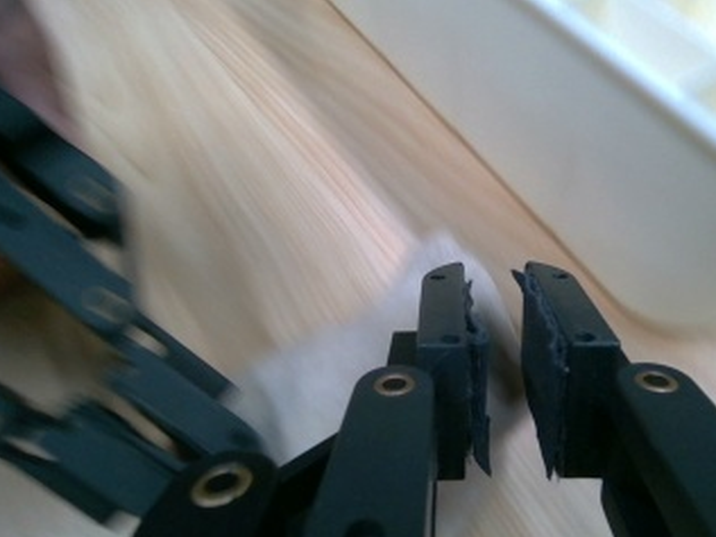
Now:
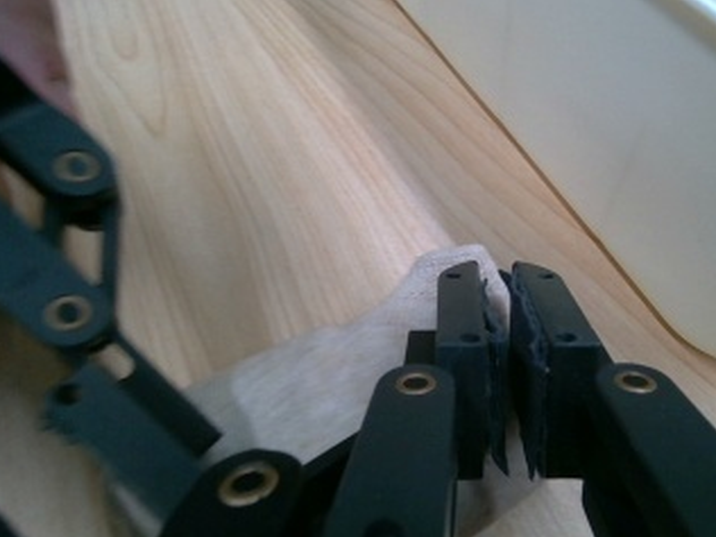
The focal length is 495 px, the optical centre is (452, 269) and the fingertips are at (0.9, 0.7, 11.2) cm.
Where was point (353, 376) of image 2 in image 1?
[351, 370]
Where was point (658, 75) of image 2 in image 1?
[583, 102]
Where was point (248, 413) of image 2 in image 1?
[273, 399]
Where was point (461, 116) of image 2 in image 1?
[424, 133]
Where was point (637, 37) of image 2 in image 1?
[563, 71]
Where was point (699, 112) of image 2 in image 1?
[617, 131]
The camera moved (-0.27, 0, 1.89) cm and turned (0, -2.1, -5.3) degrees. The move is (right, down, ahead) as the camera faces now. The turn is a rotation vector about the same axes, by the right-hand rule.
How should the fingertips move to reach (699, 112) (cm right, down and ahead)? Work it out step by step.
Match in image 1: (617, 131)
Lens distortion: small
Without the rotation = (617, 131) rotated by (0, 2.1, 5.3) degrees = (650, 146)
Disparity in x = 650 - 699 = -49 px
Pixels from centre = 650 - 452 = 198 px
Depth = (focal length * move right - pixels from centre * move ahead) / disparity = (495 * (-0.27) - 198 * 1.89) / (-49) = (-133.65 - 374.22) / (-49) = -507.87 / (-49) = 10.4 cm
Right of the camera = (x - centre x) * depth / focal length = (699 - 452) * 10.4 / 495 = 5.2 cm
Down from the camera = (y - centre y) * depth / focal length = (112 - 269) * 10.4 / 495 = -3.3 cm
Offset = (right, down, depth) - fingertips = (5.2, -3.3, 10.4) - (0.9, 0.7, 11.2) = (4.3, -4.0, -0.8) cm
Would the fingertips close on that exact spot? no
